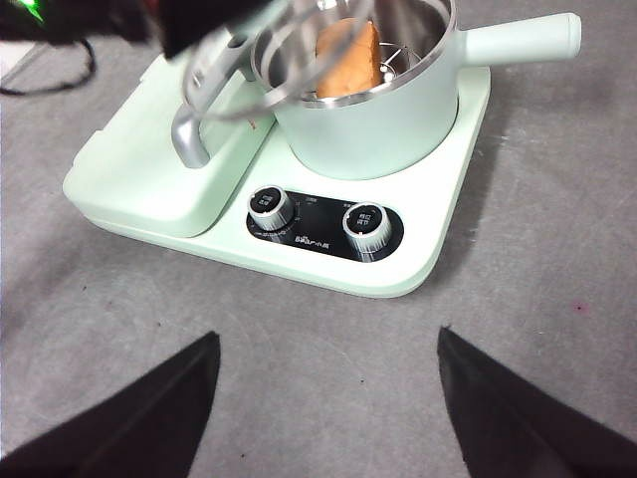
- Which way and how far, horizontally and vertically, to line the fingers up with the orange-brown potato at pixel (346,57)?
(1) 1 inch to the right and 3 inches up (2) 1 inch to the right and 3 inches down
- 1
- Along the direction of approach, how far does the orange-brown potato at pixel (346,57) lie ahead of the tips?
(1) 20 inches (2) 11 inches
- 2
